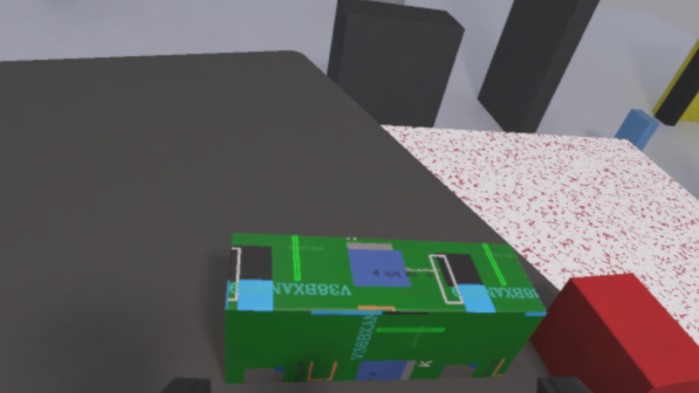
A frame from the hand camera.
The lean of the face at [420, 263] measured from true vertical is 90 deg.
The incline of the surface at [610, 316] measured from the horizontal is 1 deg.
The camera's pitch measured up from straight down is 54 deg.
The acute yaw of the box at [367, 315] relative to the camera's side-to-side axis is 7 deg.
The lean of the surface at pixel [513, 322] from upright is 0 deg.
